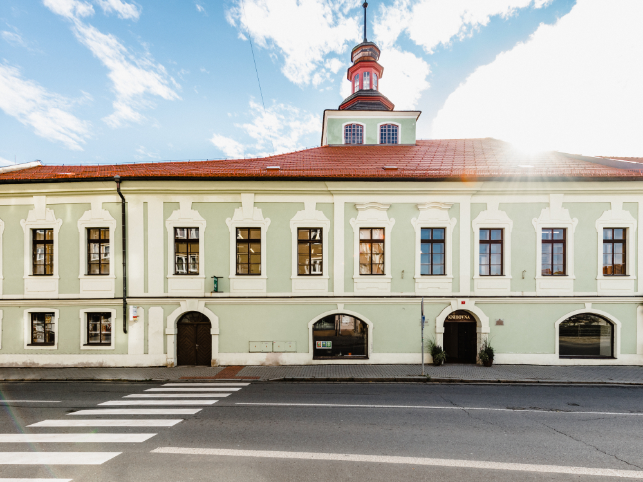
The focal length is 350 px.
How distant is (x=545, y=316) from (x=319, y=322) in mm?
9131

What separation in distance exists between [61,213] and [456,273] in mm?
16336

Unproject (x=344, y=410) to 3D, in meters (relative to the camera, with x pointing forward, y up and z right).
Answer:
(8.67, -4.24, 0.55)

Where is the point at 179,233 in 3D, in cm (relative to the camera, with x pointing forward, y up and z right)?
(1390, 30, -586)

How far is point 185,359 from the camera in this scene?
45.2 feet

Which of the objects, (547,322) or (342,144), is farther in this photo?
(342,144)

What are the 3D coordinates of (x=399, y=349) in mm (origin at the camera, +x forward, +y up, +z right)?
(14165, -4350, 3085)

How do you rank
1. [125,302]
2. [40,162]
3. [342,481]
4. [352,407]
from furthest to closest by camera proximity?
[40,162] > [125,302] > [352,407] > [342,481]

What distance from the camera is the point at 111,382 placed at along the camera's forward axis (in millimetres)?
11650

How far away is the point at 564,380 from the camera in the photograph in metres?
12.5

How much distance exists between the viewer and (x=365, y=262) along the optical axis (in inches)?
568

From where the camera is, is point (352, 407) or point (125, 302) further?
point (125, 302)

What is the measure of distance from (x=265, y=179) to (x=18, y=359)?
12.3 m

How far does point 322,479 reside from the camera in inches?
210

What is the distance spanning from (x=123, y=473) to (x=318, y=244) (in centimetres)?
1019

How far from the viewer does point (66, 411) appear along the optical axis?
27.5 ft

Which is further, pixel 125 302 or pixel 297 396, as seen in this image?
pixel 125 302

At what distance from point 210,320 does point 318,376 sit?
487 cm

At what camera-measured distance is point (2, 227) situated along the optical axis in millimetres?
13330

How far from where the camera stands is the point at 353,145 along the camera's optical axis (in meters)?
19.9

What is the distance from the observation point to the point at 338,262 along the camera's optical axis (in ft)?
46.6

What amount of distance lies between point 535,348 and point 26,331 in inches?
813

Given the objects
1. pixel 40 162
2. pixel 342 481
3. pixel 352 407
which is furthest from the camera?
pixel 40 162
